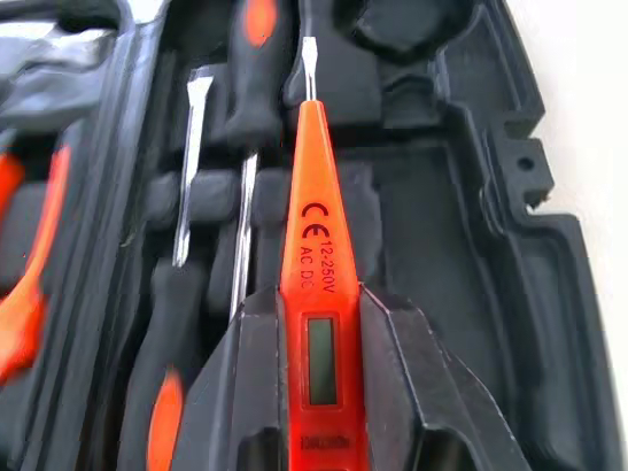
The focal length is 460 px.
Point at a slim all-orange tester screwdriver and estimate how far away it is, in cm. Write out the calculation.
Location: (317, 311)
Opposite edges: (279, 290), (359, 285)
Apparent size = √((359 - 279)² + (290 - 285)²) = 80 px
True size ≈ 1.6 cm
Distance = focal length · true size / apparent size = 460 · 1.6 / 80 = 9.2 cm
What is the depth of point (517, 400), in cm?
13.0
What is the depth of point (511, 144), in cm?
14.2
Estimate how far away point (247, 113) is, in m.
0.17
